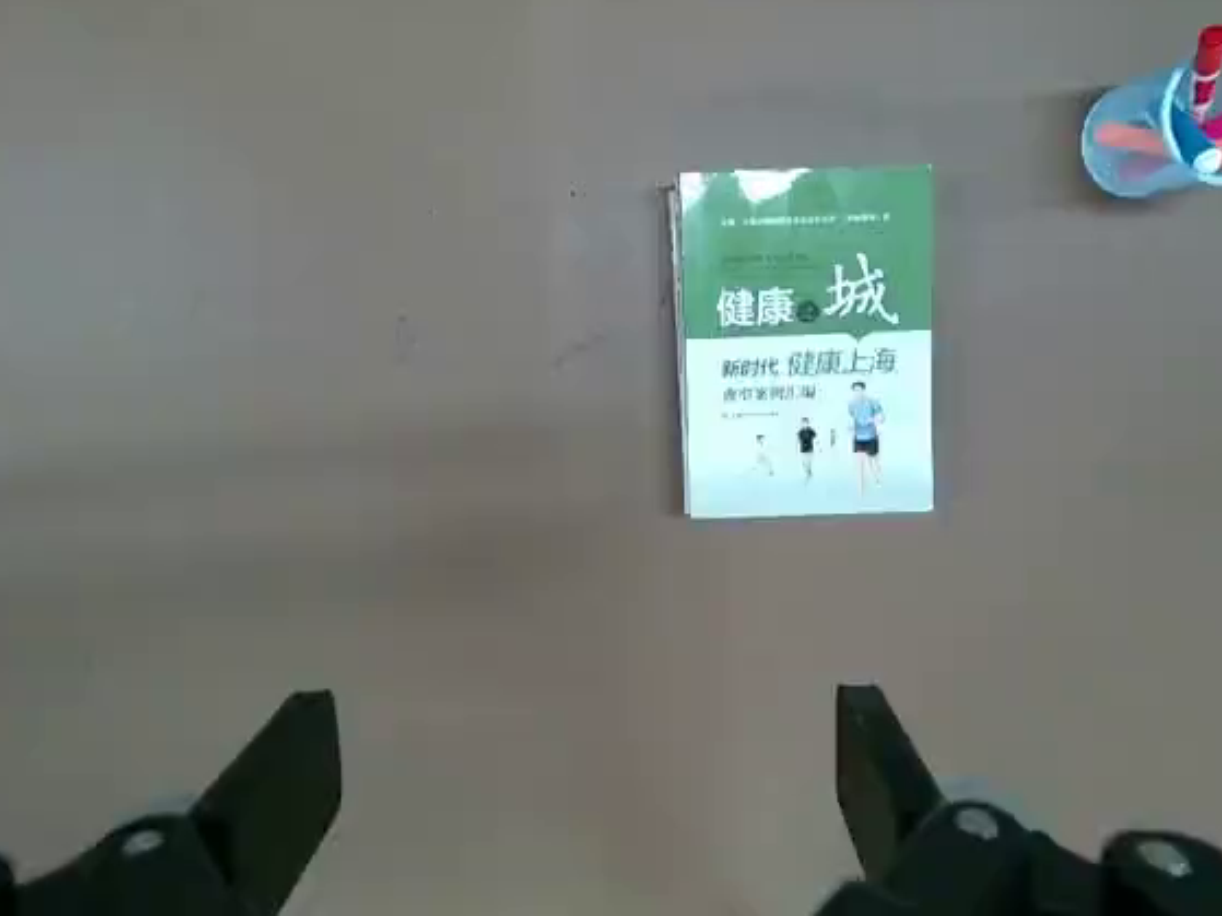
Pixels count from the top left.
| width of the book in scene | 175 mm. |
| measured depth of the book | 581 mm. |
